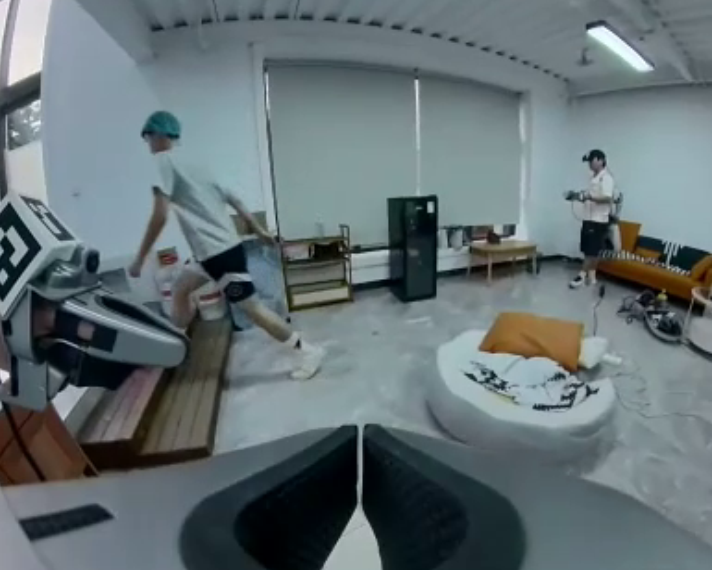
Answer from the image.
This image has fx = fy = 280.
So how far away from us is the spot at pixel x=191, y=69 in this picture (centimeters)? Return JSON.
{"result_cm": 203.3}

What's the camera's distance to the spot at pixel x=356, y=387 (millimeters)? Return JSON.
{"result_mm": 1571}

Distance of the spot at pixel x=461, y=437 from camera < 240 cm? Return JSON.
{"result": true}

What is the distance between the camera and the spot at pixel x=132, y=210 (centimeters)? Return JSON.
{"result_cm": 218.4}

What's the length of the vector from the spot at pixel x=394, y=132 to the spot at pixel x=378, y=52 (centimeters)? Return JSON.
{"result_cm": 89.8}

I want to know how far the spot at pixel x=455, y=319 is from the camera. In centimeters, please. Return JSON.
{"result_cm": 232.5}

